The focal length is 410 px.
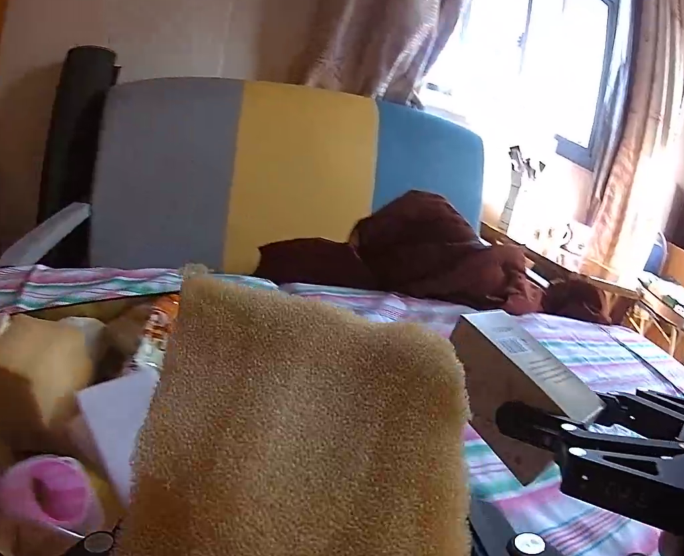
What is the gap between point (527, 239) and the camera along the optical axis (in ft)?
4.959

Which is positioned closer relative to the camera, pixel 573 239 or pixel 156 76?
pixel 156 76

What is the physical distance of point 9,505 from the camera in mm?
111

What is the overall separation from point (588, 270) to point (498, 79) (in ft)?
2.862

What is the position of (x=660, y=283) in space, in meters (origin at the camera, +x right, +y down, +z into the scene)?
(1.594, -0.059, 1.607)

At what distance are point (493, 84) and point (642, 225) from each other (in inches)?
36.76

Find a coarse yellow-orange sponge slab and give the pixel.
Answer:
(301, 452)

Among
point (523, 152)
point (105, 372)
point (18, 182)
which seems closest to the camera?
point (105, 372)

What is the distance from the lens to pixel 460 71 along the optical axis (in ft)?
4.736

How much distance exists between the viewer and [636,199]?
60.84 inches

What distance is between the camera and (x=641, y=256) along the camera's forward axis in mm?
1627

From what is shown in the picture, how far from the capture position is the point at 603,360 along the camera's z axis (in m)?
0.590

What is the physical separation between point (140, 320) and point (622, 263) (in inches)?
78.97

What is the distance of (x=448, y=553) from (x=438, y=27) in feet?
4.617

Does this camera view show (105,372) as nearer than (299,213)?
Yes

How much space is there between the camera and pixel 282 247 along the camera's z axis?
778 mm

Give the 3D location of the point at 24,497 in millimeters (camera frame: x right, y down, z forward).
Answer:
(-134, 86, 115)

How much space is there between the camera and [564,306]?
786 millimetres
